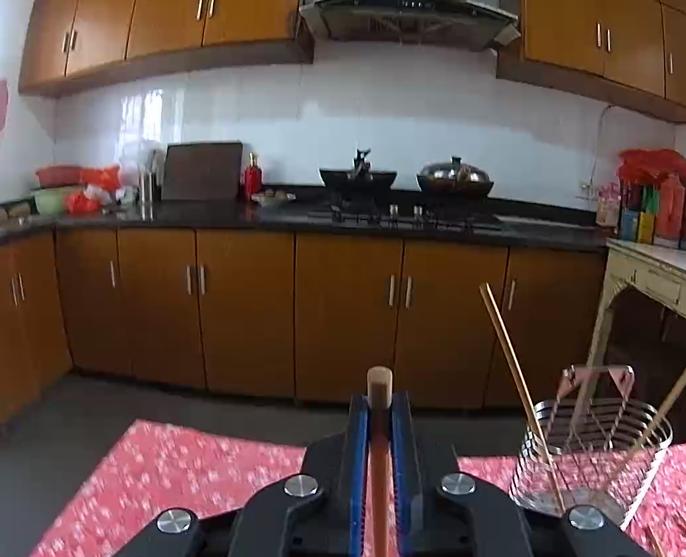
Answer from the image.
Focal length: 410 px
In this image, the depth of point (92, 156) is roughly 1.98 meters.
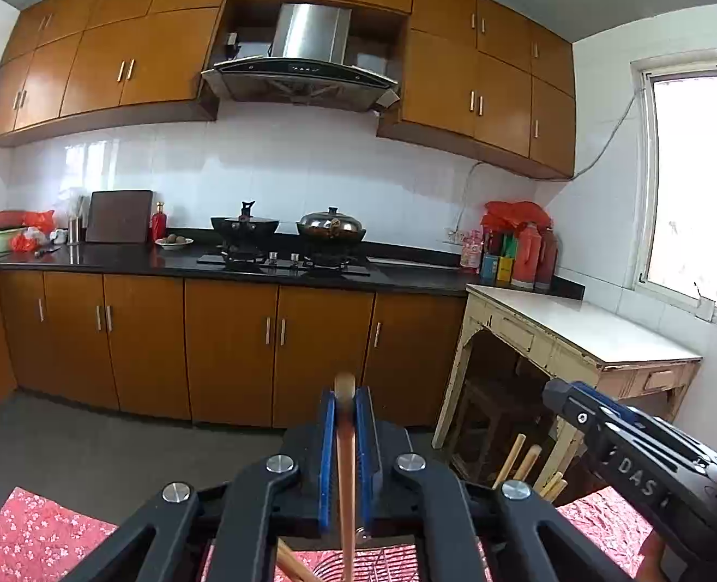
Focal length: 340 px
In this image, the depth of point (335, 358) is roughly 1.36 meters.
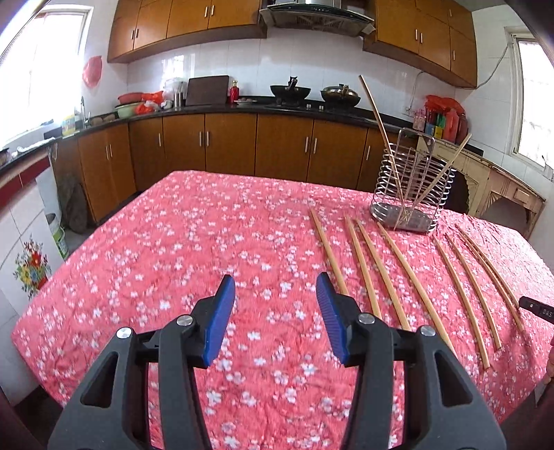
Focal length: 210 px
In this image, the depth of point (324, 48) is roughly 1.38 meters.
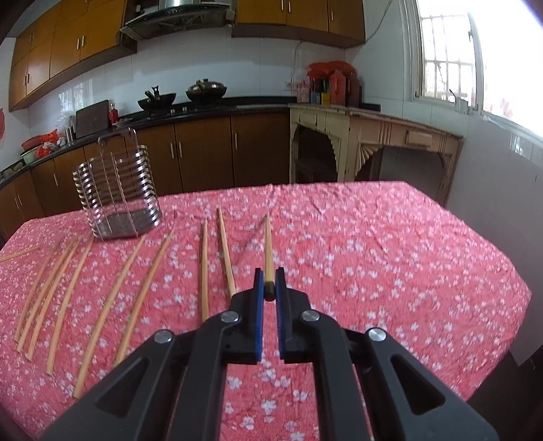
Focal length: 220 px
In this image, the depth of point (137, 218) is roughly 0.32 meters.
